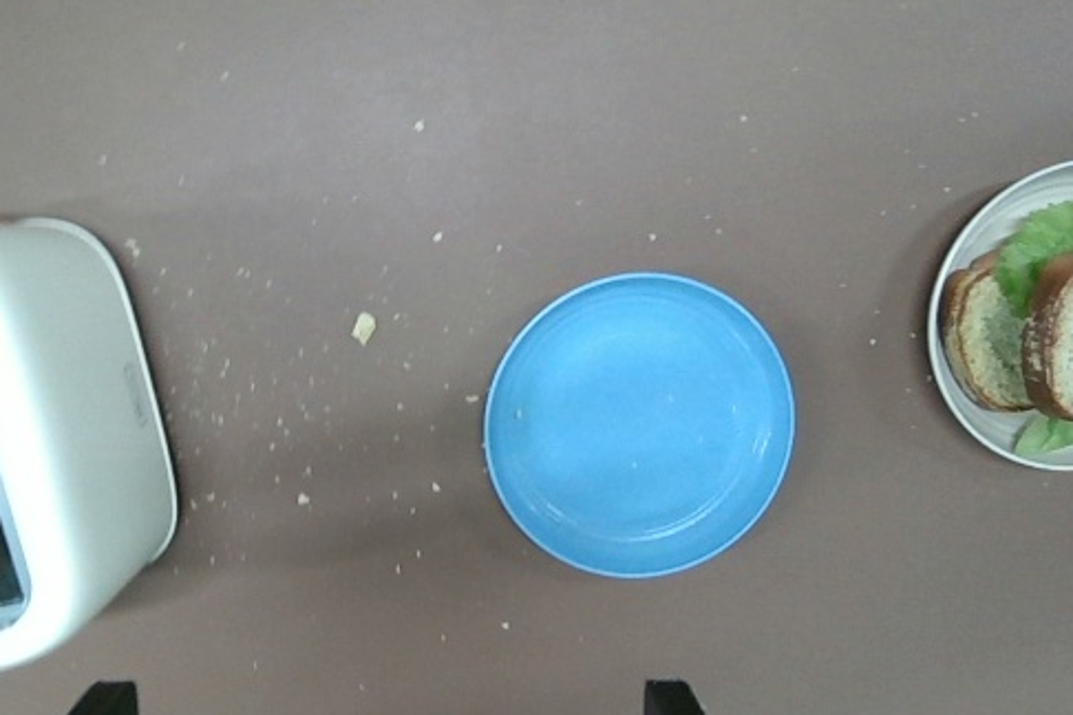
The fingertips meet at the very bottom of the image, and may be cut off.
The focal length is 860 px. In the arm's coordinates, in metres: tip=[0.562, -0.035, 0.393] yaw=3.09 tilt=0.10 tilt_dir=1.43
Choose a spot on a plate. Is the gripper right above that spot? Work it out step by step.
Plate: at (641, 409)
Going straight down, the gripper lands at: (438, 357)
Offset right in the picture ~ 0.131 m
Offset up in the picture ~ -0.036 m
Picture right, in the arm's axes = (cos(yaw), sin(yaw)) = (cos(3.09), sin(3.09)) = (-0.999, 0.052)
Picture up, in the arm's axes = (-sin(yaw), cos(yaw)) = (-0.052, -0.999)
Move = offset right * picture right + offset up * picture up = 0.131 * (-0.999, 0.052) + (-0.036) * (-0.052, -0.999) = (-0.129, 0.043) m
New position = tip + move = (0.562, -0.035) + (-0.129, 0.043) = (0.433, 0.008) m
Distance to move = sqrt((-0.129)**2 + 0.043**2) = 0.136 m
Lined up (within 0.02 m)? 0.136 >= 0.02, so no
